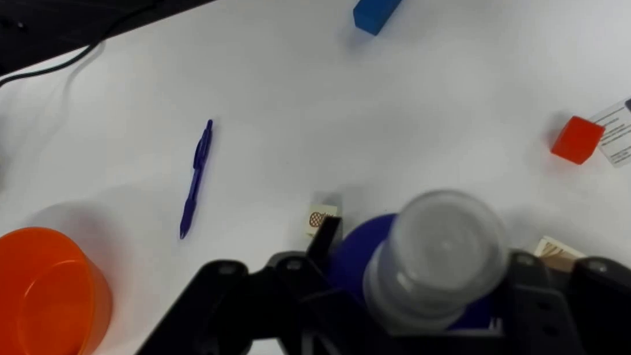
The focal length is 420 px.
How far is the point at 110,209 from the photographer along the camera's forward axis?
511mm

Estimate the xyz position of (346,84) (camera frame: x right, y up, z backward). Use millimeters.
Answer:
(35, 106, -484)

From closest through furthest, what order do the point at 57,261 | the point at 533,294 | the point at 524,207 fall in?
1. the point at 533,294
2. the point at 524,207
3. the point at 57,261

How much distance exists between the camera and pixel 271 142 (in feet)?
1.593

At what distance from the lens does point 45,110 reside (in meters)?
0.580

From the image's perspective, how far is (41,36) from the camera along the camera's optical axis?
1.706 meters

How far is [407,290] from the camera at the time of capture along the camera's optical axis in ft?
0.330

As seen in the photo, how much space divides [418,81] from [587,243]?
0.226 metres

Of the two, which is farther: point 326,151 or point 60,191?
point 60,191

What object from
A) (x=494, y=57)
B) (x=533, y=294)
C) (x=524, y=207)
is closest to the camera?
(x=533, y=294)

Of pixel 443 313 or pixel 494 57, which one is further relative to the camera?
pixel 494 57

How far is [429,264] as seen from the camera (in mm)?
96

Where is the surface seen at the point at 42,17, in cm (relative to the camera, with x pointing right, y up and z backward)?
(-111.7, 65.8, -173.3)

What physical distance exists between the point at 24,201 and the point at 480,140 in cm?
56.0

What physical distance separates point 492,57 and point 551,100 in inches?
2.90

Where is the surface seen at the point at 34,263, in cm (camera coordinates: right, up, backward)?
(-31.8, -9.7, -47.5)

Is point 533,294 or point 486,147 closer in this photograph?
point 533,294

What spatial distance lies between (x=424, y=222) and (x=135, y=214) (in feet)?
1.536

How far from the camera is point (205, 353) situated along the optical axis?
9.2 cm

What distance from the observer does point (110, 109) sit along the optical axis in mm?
553

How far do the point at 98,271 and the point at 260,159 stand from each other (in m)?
0.213

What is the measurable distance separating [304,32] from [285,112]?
4.12 inches

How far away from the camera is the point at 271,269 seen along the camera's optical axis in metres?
0.124
